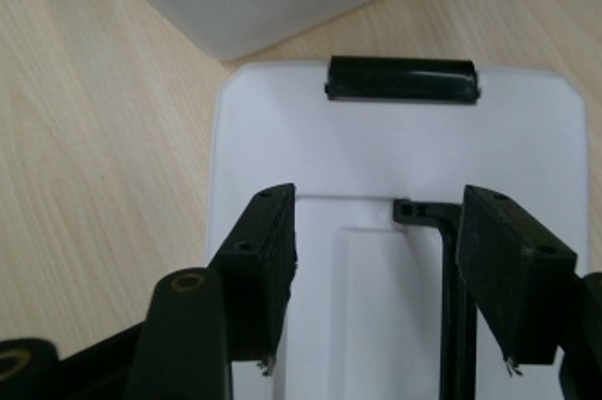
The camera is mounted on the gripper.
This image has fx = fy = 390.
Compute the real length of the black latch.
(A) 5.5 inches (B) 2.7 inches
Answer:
(B) 2.7 inches
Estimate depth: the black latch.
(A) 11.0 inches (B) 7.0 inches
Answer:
(B) 7.0 inches
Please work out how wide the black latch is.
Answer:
0.8 inches
